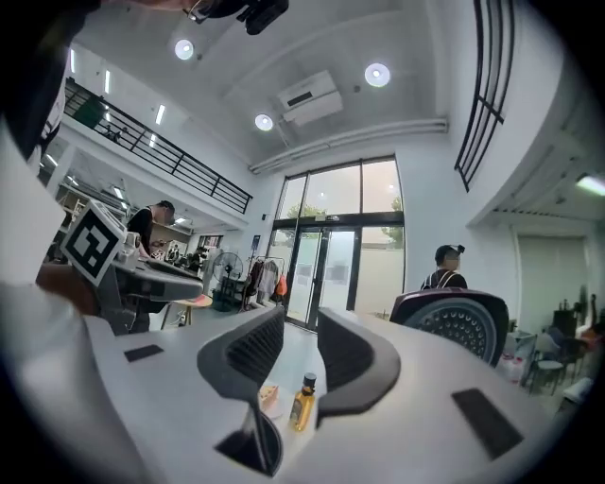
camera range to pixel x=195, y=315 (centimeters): 229.6
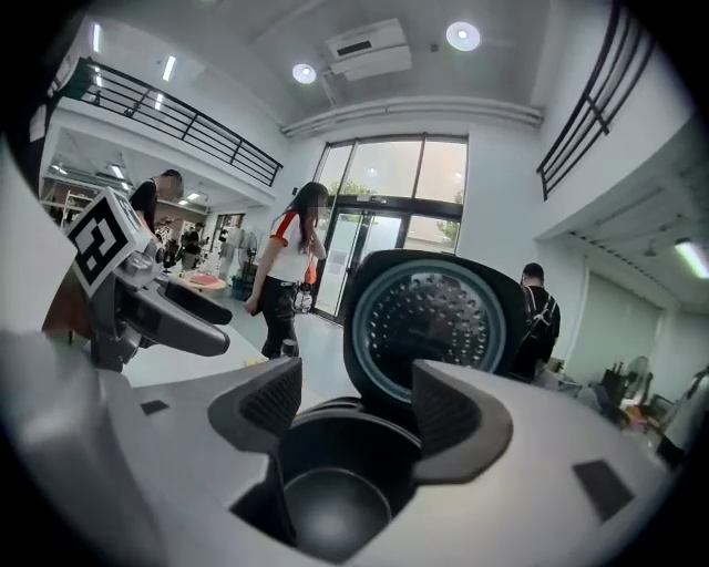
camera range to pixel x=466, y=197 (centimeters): 225.1
